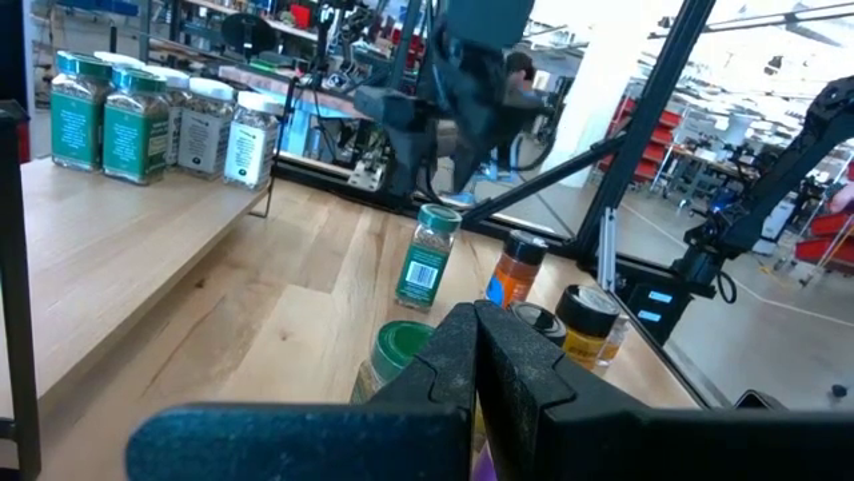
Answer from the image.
If a robot used the white-lidded jar at pixel (254,135)'s position as its estimate of where the green-lidded spice jar at pixel (82,82) is, which way would that estimate be off in the image, left or right?
[A] left
[B] right
B
If the green jar at pixel (138,106) were pushed to the right in the image, would it end up nearer the photo's centre?
[A] no
[B] yes
B
Picture this frame reflected across its horizontal center line. On which side of the white-lidded jar at pixel (254,135), left or right, does the green-lidded spice jar at pixel (82,82) land?
[A] right
[B] left
B
